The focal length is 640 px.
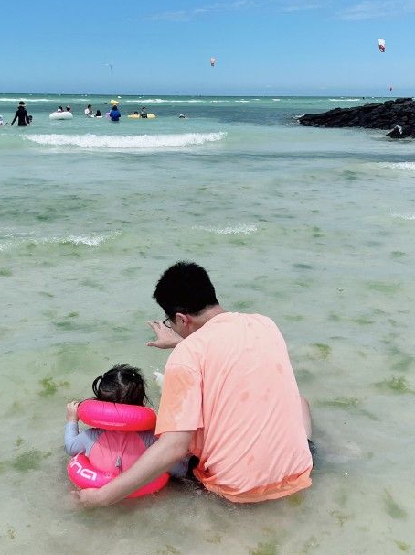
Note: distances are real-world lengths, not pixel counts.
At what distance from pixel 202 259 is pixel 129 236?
1.76 m

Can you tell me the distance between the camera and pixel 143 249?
9.28m

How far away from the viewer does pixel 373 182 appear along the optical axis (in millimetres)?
16961

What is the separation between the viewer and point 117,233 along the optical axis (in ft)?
33.4

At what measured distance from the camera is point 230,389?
3247mm

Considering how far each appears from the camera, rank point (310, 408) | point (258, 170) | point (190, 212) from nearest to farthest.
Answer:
point (310, 408), point (190, 212), point (258, 170)

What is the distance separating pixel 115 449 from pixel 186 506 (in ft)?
1.60

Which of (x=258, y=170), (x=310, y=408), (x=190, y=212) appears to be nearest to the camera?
(x=310, y=408)

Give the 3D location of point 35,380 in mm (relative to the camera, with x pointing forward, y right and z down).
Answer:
(5083, -1378, 819)

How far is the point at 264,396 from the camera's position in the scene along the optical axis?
3.30m

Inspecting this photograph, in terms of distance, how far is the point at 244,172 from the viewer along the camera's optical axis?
18.9m

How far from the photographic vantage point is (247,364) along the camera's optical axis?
128 inches

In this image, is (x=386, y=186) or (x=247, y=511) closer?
(x=247, y=511)

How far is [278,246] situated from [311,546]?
647cm

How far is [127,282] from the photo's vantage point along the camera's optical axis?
7.73 meters

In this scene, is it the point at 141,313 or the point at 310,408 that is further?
the point at 141,313

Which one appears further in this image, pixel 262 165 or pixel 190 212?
pixel 262 165

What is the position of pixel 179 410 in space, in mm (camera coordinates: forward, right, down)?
(3244, -142, 663)

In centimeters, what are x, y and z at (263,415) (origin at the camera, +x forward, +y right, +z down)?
(331, 28, 69)

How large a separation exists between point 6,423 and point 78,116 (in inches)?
2168

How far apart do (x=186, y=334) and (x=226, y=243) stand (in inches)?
240

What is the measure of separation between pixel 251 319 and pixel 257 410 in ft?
1.57

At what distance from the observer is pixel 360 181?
1711cm
